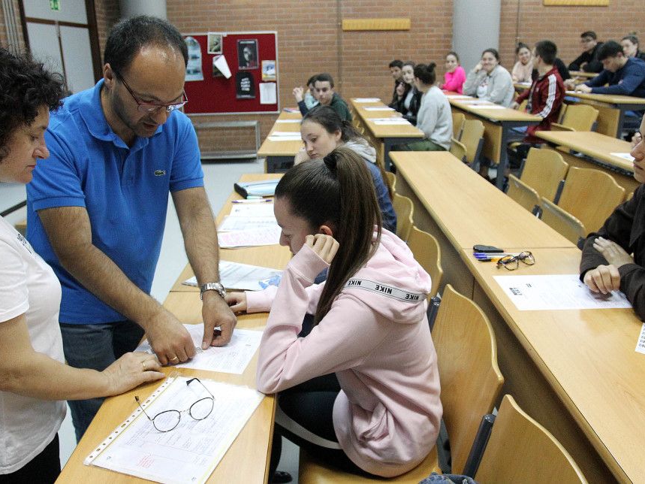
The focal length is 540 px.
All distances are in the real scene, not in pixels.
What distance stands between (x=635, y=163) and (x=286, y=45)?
7.31 meters

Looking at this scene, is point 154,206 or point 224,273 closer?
point 154,206

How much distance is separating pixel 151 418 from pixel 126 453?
0.10 meters

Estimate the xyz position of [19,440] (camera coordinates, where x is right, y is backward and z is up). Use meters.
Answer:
(-0.58, -1.05, -0.38)

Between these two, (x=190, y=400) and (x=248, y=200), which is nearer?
(x=190, y=400)

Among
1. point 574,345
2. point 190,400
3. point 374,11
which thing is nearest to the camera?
point 190,400

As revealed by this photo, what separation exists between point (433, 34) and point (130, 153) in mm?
7828

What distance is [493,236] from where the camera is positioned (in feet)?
7.19

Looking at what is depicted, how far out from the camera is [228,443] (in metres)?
1.03

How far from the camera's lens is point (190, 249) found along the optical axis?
156 cm

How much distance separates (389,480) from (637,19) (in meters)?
9.36

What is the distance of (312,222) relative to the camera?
133 centimetres

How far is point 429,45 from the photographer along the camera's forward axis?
8.35 meters

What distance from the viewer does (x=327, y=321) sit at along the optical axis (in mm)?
1167

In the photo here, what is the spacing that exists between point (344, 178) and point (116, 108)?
1.87 ft

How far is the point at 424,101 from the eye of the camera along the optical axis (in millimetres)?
5414

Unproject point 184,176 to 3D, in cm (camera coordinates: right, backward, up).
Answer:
(-40, -158, 19)

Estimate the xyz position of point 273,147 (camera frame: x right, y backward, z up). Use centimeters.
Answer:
(-40, -443, 77)

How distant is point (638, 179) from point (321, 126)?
1.66 meters

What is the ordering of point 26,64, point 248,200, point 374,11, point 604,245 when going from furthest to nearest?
point 374,11
point 248,200
point 604,245
point 26,64

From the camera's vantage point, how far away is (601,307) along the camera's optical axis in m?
1.55

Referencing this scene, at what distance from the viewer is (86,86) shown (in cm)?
674

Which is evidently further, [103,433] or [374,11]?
[374,11]
